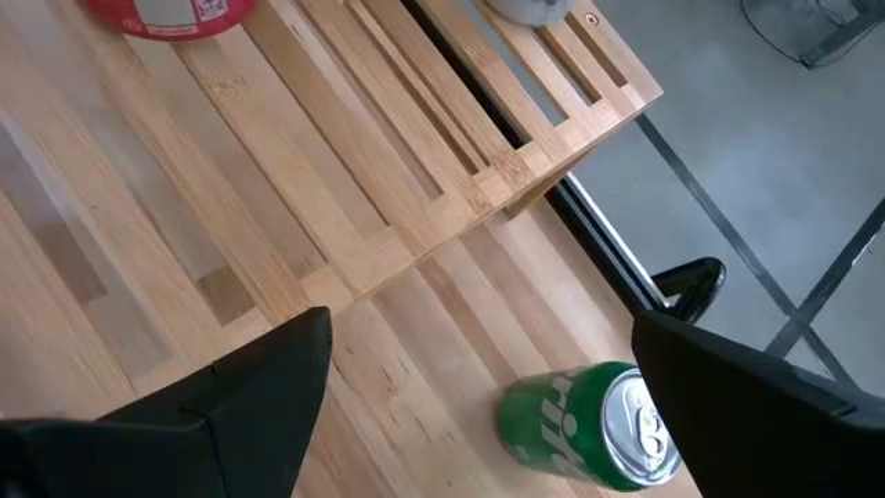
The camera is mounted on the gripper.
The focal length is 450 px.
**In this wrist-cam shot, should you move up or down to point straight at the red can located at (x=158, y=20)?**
Looks like up.

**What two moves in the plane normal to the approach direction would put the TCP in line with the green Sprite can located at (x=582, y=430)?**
You'd go 5.6 cm to the right and 11.1 cm down.

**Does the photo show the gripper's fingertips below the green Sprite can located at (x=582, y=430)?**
No.

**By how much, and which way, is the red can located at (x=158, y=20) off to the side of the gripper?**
10.7 cm to the left to line up with the red can located at (x=158, y=20).

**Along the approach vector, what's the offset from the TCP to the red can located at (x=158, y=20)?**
6.6 cm along the approach axis.

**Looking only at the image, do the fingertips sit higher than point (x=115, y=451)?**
Yes.

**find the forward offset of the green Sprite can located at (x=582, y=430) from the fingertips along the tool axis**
The green Sprite can located at (x=582, y=430) is 8.5 cm ahead.

